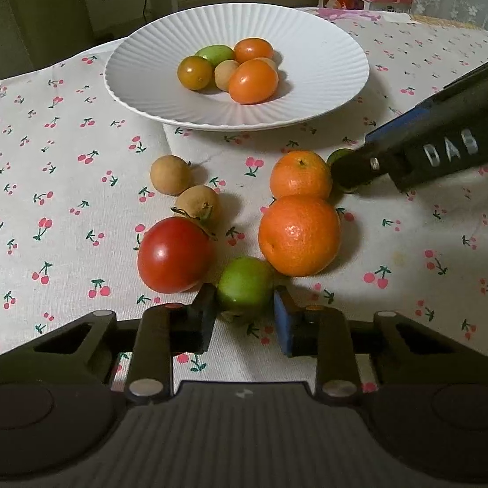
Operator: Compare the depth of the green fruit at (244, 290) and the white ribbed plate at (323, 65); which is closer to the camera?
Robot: the green fruit
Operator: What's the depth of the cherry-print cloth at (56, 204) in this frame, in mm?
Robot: 208 mm
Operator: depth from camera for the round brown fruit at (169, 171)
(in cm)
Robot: 19.7 cm
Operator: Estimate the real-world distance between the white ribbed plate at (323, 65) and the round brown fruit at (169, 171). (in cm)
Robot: 16.2 cm
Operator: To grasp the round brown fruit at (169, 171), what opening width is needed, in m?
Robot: 0.026 m
